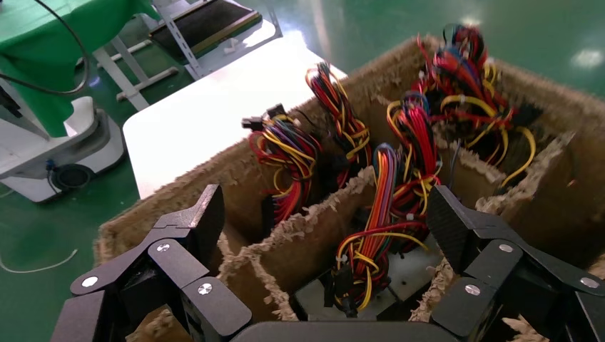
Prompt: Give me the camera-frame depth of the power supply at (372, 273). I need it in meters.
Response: Close to 0.257 m.

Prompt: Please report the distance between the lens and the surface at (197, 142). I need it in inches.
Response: 30.5 in or so.

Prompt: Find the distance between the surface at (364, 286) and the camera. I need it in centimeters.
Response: About 26.1 cm.

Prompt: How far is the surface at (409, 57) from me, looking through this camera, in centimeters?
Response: 33.8 cm, roughly.

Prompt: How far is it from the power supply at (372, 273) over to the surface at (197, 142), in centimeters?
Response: 63.1 cm

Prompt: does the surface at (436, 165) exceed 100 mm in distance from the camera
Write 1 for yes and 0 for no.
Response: 1

